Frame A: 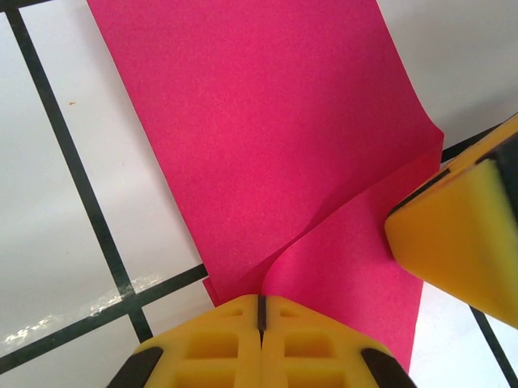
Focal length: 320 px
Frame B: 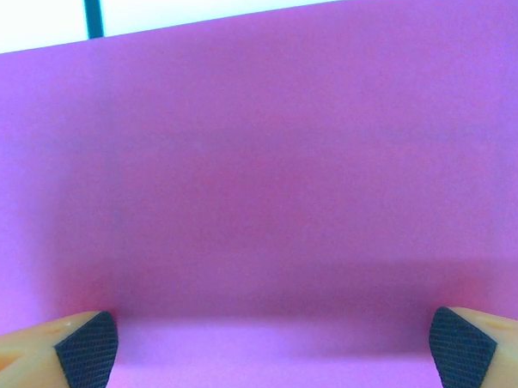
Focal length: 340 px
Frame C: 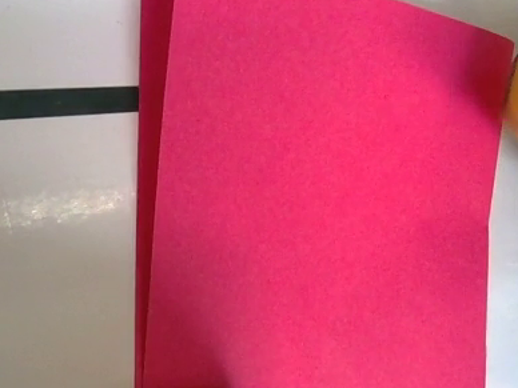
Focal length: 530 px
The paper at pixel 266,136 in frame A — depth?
Roughly 0.105 m

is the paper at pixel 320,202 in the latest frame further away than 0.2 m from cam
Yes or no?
No

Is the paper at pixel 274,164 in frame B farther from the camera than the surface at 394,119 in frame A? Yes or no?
No

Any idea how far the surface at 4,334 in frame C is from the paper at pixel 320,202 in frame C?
Roughly 0.061 m

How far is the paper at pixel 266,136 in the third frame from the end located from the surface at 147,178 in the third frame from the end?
Roughly 0.040 m

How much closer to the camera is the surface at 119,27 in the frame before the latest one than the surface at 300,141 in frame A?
0.023 m

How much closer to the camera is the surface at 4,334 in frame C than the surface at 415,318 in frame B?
0.023 m

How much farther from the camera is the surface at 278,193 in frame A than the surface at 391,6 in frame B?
0.021 m

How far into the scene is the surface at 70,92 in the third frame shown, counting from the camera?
Roughly 0.077 m

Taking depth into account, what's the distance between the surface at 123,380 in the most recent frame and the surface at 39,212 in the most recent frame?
Roughly 0.030 m

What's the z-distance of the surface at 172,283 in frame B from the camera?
Roughly 0.094 m

